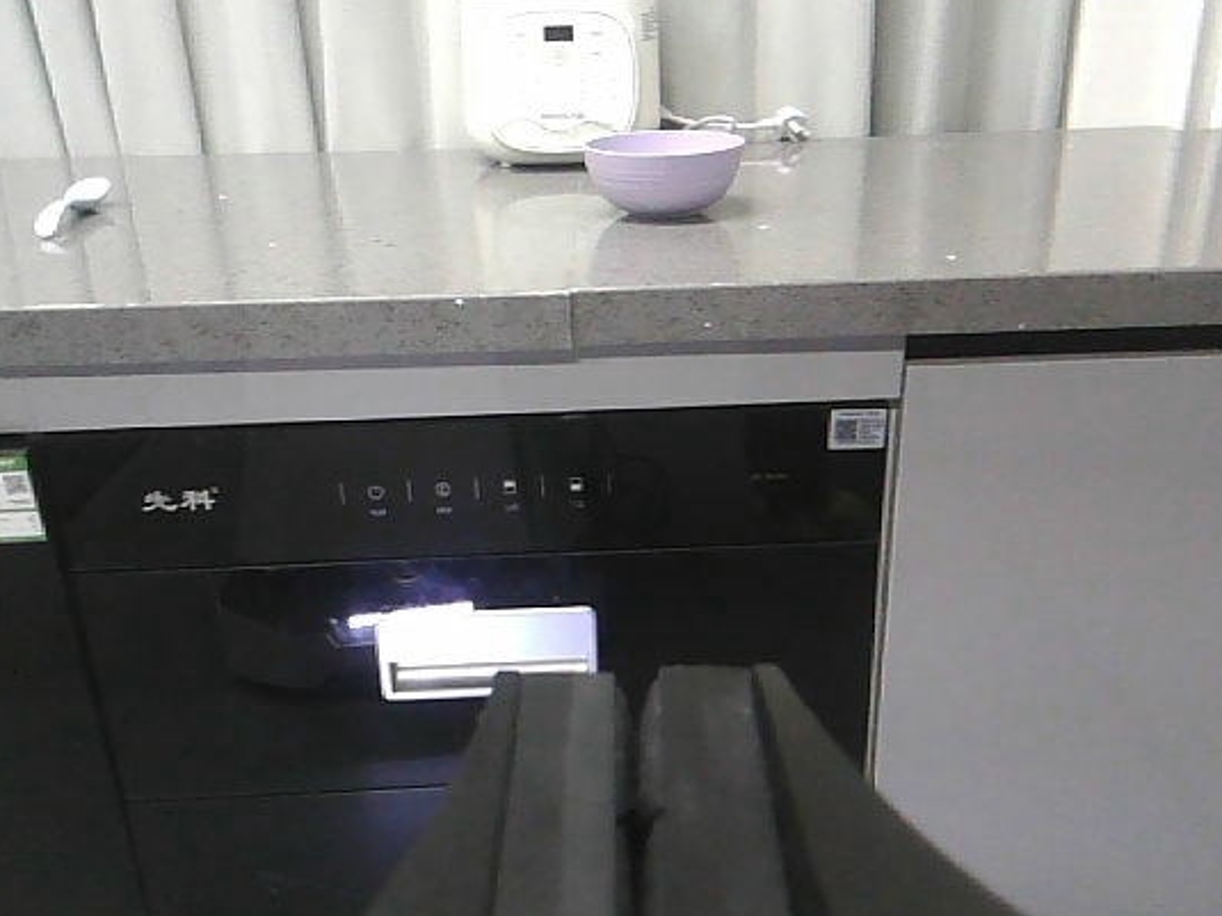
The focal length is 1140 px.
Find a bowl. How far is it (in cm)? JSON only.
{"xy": [663, 172], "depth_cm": 88.7}
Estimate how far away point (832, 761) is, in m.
0.095
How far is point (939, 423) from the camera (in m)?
0.794
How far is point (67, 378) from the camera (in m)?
0.760
